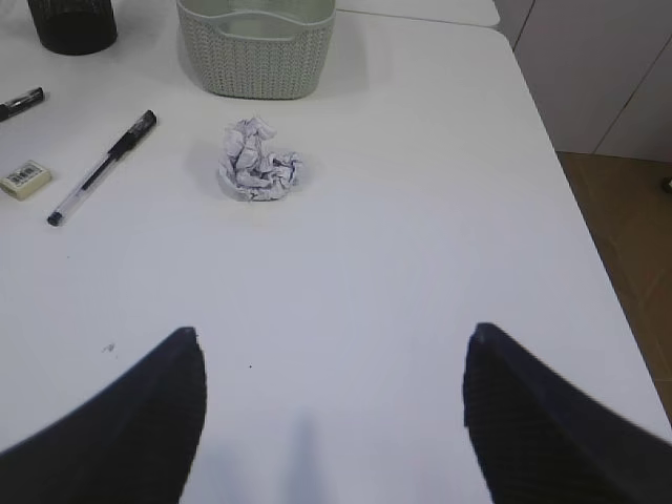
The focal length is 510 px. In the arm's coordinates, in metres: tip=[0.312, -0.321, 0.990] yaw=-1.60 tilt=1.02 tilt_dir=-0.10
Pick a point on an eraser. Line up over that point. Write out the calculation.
Eraser: at (24, 181)
Spot straight below the gripper: (279, 484)
Error right in the image ≈ -0.215 m
Error up in the image ≈ 0.224 m
Image right, in the arm's axes = (cos(yaw), sin(yaw)) = (cos(-1.60), sin(-1.60)) = (-0.029, -1.000)
Image up, in the arm's axes = (-sin(yaw), cos(yaw)) = (1.000, -0.029)
Move = error right × image right + error up × image up = -0.215 × (-0.029, -1.000) + 0.224 × (1.000, -0.029) = (0.230, 0.209) m
New position = tip + move = (0.312, -0.321) + (0.230, 0.209) = (0.542, -0.112) m
Distance to move = √(0.230² + 0.209²) = 0.311 m
Lined up before the move (within 0.02 m)? 0.311 ≥ 0.02, so no
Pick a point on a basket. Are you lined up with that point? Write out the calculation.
Basket: at (250, 47)
Spot straight below the gripper: (279, 484)
Error right in the image ≈ -0.046 m
Error up in the image ≈ 0.362 m
Image right, in the arm's axes = (cos(yaw), sin(yaw)) = (cos(-1.60), sin(-1.60)) = (-0.029, -1.000)
Image up, in the arm's axes = (-sin(yaw), cos(yaw)) = (1.000, -0.029)
Move = error right × image right + error up × image up = -0.046 × (-0.029, -1.000) + 0.362 × (1.000, -0.029) = (0.363, 0.036) m
New position = tip + move = (0.312, -0.321) + (0.363, 0.036) = (0.675, -0.285) m
Distance to move = √(0.363² + 0.036²) = 0.365 m
Lined up (within 0.02 m)? 0.365 ≥ 0.02, so no
